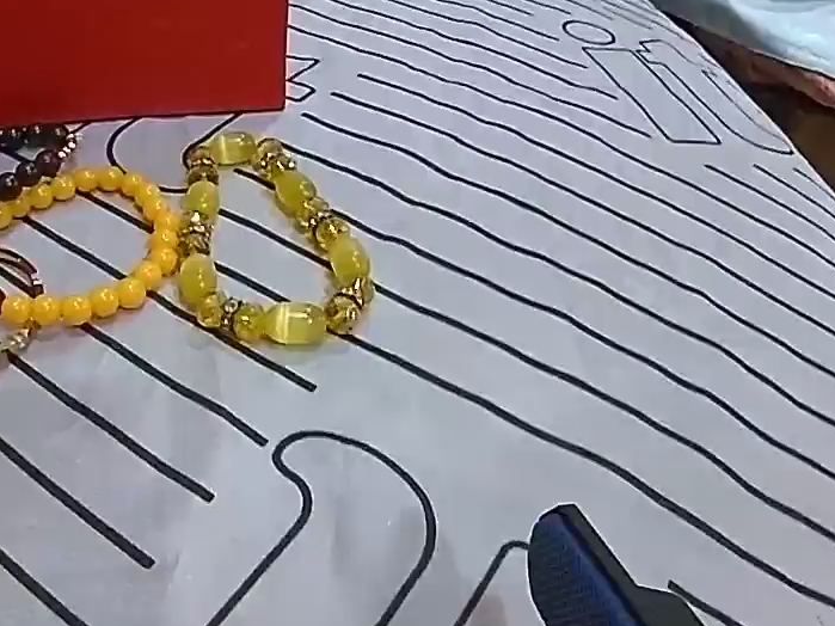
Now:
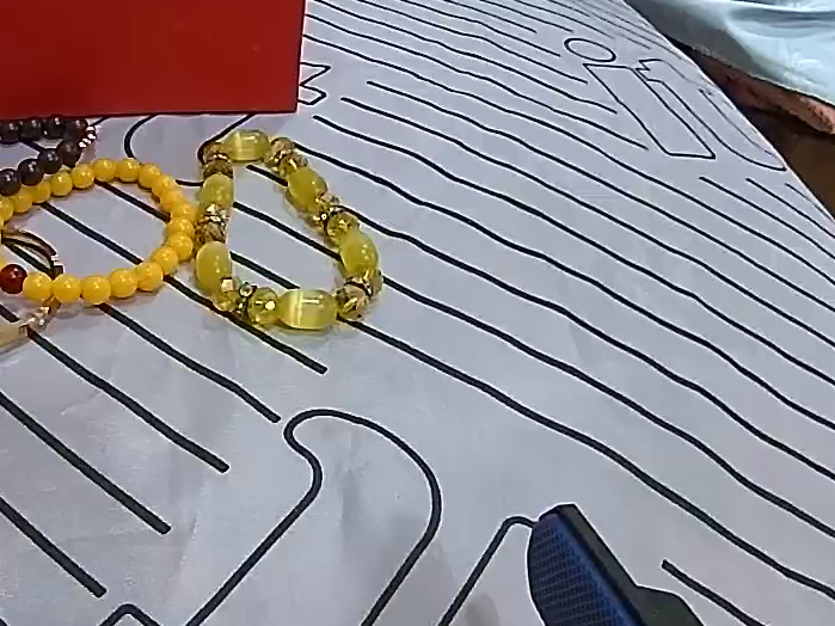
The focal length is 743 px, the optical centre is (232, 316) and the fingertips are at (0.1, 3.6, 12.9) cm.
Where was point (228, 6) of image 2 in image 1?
[211, 3]
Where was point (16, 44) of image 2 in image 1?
out of view
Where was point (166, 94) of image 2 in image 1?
[149, 97]
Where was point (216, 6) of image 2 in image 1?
[199, 3]
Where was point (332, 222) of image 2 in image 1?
[321, 228]
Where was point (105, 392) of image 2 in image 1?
[87, 418]
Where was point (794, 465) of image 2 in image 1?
[806, 472]
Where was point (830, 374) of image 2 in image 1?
out of view
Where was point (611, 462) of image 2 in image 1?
[614, 477]
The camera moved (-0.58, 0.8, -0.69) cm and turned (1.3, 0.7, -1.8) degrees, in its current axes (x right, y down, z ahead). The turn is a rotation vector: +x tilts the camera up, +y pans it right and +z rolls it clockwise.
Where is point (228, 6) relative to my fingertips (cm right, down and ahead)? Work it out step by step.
Match in image 1: (211, 3)
Lens distortion: too large to triangulate
Depth ~ 22.4 cm
Right of the camera ~ -0.1 cm
Down from the camera ~ -10.0 cm
From the fingertips = (right, down, depth) - fingertips = (-0.1, -10.0, 22.4) - (0.1, 3.6, 12.9) = (-0.2, -13.6, 9.5) cm
Between the fingers? no
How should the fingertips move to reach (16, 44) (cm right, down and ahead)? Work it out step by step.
Match in image 1: out of view, so can't triangulate
Depth ~ 22.6 cm
Right of the camera ~ -7.1 cm
Down from the camera ~ -9.0 cm
From the fingertips = (right, down, depth) - fingertips = (-7.1, -9.0, 22.6) - (0.1, 3.6, 12.9) = (-7.2, -12.6, 9.7) cm
Between the fingers? no
